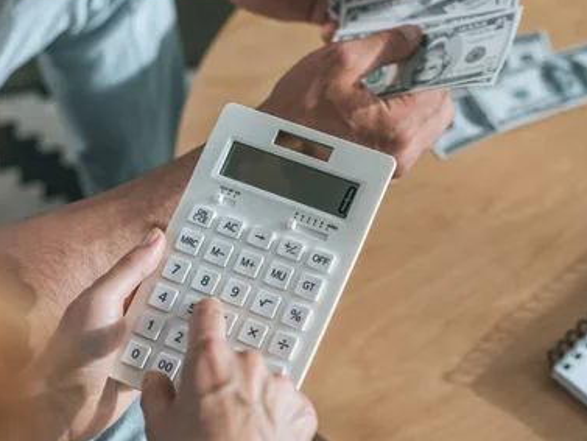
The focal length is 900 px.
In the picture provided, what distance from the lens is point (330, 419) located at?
2.31 ft

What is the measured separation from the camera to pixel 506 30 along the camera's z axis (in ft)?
2.34

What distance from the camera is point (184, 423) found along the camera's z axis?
542 millimetres

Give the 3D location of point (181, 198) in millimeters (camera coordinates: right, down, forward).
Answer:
(-87, -17, 695)

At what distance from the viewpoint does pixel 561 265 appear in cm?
76

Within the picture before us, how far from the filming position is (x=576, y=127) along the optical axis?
826mm

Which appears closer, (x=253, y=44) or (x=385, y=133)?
(x=385, y=133)

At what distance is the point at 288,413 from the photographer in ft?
1.87

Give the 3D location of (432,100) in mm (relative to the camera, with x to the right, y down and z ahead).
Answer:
(113, -98, 736)

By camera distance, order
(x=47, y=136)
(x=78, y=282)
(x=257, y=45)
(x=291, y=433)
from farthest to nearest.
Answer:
(x=47, y=136)
(x=257, y=45)
(x=78, y=282)
(x=291, y=433)

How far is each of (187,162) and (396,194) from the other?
19 cm

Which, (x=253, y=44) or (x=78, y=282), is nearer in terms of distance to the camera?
(x=78, y=282)

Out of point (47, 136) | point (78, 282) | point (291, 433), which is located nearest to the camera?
point (291, 433)

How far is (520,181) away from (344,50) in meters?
0.20

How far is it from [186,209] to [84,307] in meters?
0.10

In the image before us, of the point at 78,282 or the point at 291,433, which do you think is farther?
the point at 78,282

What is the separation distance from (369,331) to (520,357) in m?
0.12

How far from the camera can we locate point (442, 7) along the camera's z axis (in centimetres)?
78

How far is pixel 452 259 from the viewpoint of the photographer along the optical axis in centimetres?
77

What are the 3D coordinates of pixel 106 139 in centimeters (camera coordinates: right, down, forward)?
(-24, -10, 113)

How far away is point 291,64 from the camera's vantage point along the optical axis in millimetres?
869

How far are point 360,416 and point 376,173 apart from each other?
0.20 metres

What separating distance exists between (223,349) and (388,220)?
0.89ft
